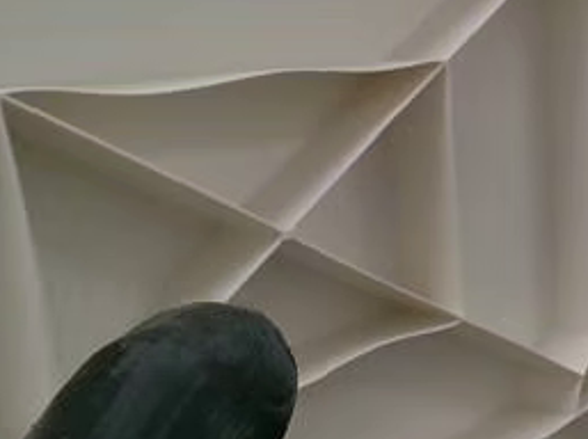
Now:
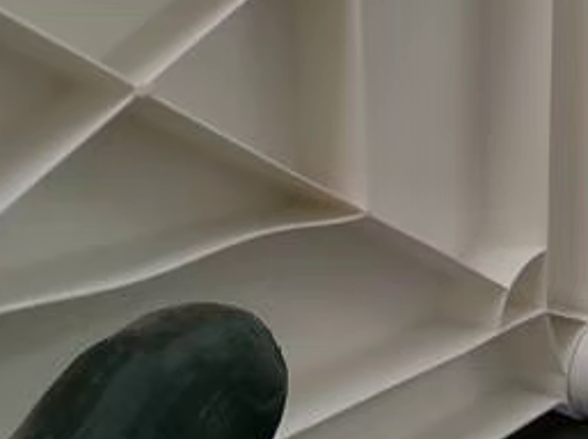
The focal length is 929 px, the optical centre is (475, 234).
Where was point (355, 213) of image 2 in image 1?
[454, 320]
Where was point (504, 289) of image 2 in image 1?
[579, 376]
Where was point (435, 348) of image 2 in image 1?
[521, 434]
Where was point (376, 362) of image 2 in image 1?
out of view
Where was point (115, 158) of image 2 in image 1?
[261, 292]
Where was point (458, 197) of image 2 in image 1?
[534, 295]
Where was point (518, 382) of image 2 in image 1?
out of view
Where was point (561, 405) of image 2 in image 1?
out of view
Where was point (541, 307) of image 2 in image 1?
out of view
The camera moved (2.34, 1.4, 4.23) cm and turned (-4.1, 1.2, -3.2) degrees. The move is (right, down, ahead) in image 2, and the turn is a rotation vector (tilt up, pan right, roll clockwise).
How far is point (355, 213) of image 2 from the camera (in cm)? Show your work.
Match in image 1: (454, 320)
Lens distortion: small
With the camera's turn undone = (454, 320) rotated by (4.1, -1.2, 3.2) degrees = (432, 252)
Disparity in x = 432 - 355 = 77 px
Pixels from centre = 432 - 475 = -43 px
Depth = (focal length · move right - pixels from centre · move ahead) / disparity = (929 · 2.34 - (-43) · 4.23) / 77 = (2173.86 - (-181.89)) / 77 = 2355.75 / 77 = 30.6 cm
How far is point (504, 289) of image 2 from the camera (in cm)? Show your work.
Match in image 1: (579, 376)
Lens distortion: small
With the camera's turn undone = (579, 376) rotated by (4.1, -1.2, 3.2) degrees = (552, 313)
Disparity in x = 552 - 504 = 48 px
Pixels from centre = 552 - 475 = 77 px
Depth = (focal length · move right - pixels from centre · move ahead) / disparity = (929 · 2.34 - 77 · 4.23) / 48 = (2173.86 - 325.71) / 48 = 1848.15 / 48 = 38.5 cm
